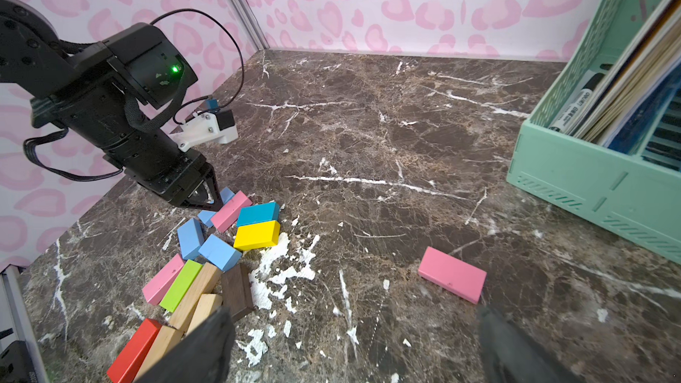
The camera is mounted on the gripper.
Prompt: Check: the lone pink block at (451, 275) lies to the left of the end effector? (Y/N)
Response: N

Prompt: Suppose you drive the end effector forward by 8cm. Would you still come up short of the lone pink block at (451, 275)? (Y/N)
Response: Y

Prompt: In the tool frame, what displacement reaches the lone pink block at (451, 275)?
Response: 9.6cm right; 10.9cm down; 12.5cm forward

